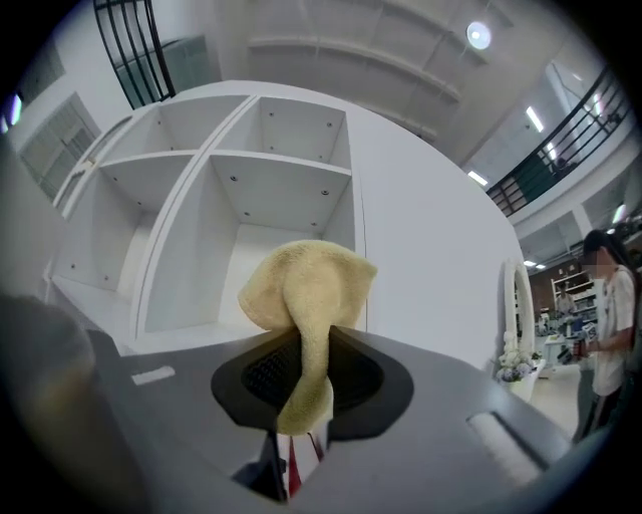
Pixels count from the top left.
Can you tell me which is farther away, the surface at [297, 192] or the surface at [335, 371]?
The surface at [297, 192]
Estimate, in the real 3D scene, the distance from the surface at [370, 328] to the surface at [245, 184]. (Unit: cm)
33.2 cm
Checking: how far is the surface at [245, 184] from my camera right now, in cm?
27.5 cm
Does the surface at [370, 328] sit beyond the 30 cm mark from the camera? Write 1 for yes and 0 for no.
0
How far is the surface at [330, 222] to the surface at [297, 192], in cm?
10.8 cm
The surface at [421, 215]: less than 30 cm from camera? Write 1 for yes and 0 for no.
0
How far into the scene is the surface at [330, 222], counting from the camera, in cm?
36.0 cm
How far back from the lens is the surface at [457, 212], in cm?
65.3 cm
